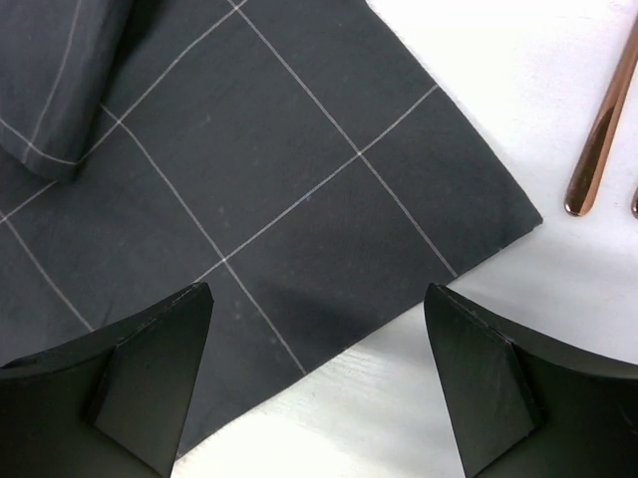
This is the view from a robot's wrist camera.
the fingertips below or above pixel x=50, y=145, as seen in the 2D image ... below
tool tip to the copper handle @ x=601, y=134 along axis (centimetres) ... 6.4
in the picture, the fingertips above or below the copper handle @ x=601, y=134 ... below
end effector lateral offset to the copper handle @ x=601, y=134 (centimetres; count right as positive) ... +12.5
